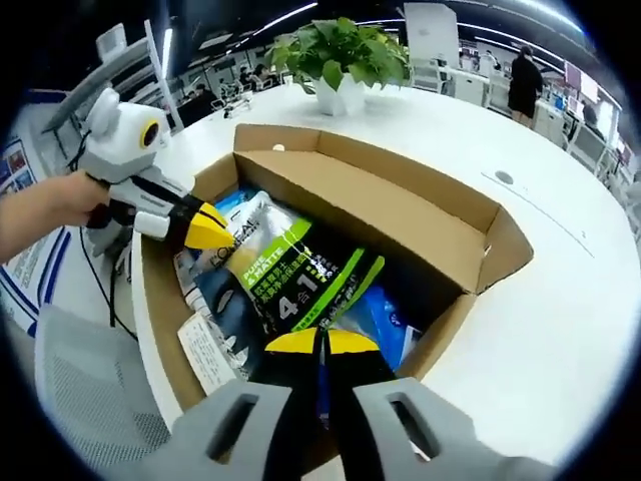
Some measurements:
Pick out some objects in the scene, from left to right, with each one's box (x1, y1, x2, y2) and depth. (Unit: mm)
cardboard box: [142, 125, 533, 410]; 133 mm
dark blue package: [194, 269, 267, 376]; 147 mm
black and green bag: [233, 218, 385, 334]; 144 mm
blue plastic package: [333, 285, 421, 370]; 126 mm
gray mesh chair: [413, 59, 445, 93]; 2040 mm

